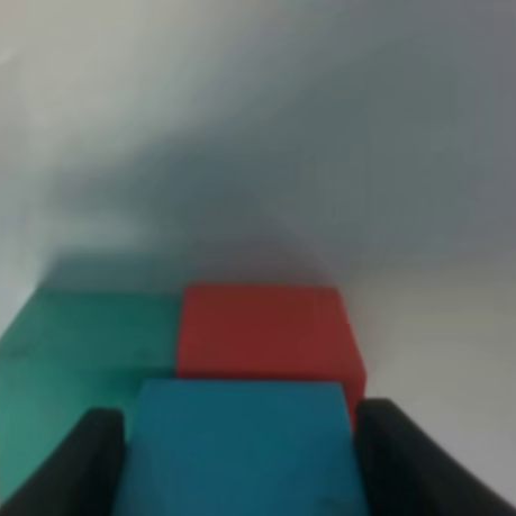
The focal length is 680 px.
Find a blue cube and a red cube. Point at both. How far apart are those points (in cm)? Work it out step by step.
Blue cube: at (238, 462), depth ≈ 12.0 cm
Red cube: at (264, 328), depth ≈ 15.7 cm
Difference across the image ≈ 2.2 cm
Depth difference = 15.7 − 12.0 = 3.7 cm
Total distance = √(difference across the image² + depth difference²) = √(2.2² + 3.7²) = 4.3 cm
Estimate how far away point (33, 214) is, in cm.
17.2
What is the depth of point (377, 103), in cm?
16.0
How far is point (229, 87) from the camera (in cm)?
16.1
